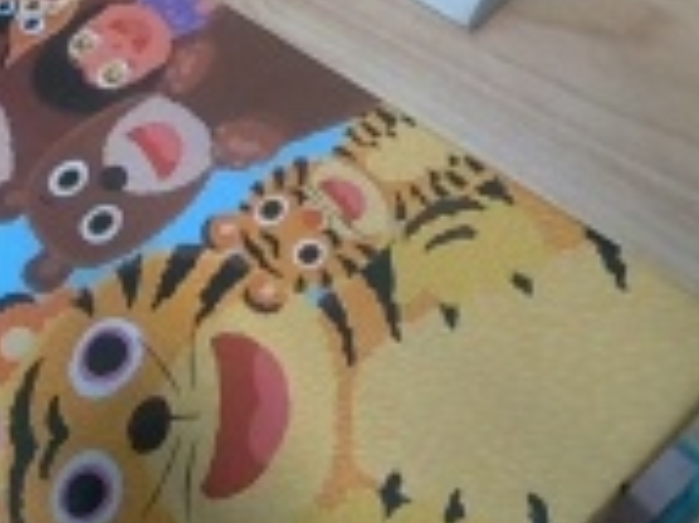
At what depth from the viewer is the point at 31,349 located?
0.135 metres

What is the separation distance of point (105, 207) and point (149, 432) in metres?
0.047

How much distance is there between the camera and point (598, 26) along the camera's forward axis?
171mm

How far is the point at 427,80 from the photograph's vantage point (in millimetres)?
170

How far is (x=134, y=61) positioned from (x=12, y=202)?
1.22 inches

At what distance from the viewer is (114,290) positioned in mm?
139

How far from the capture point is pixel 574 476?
95mm

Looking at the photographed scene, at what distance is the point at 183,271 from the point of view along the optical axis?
0.449ft

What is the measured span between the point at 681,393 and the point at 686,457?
0.130ft

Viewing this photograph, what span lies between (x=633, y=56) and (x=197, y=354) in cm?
8.6

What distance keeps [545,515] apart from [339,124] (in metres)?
0.071

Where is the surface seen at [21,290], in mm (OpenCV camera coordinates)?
(-46, 4, 145)

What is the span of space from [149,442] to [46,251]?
0.046m

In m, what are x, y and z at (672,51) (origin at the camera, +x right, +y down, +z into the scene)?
(0.049, -0.032, 0.166)

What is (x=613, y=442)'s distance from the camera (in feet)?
0.316

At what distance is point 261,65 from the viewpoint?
163 mm

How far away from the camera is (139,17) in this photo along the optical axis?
6.83 inches

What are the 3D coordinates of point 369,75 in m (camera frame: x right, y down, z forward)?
(0.003, -0.030, 0.173)
